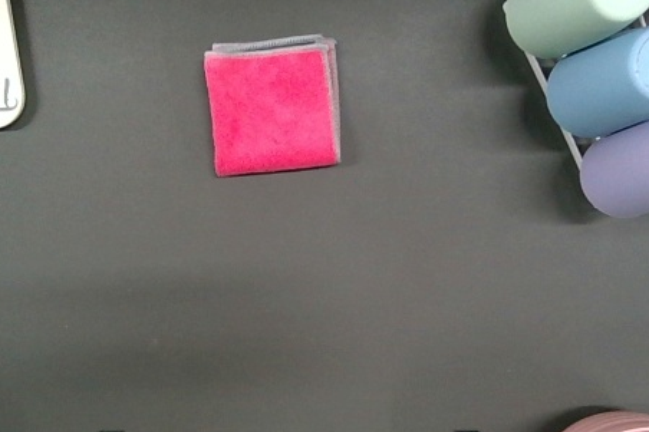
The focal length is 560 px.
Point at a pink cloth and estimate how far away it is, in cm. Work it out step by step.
Position in the image: (274, 109)
Edge pixels: (268, 41), (280, 170)
Apparent size = sqrt((280 - 268)^2 + (170 - 41)^2) = 130 px
Actual size ≈ 12.1 cm
Depth = focal length * actual size / apparent size = 560 * 12.1 / 130 = 52.1 cm
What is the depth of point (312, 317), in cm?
58.9
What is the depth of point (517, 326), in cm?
58.8
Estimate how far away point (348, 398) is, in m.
0.609
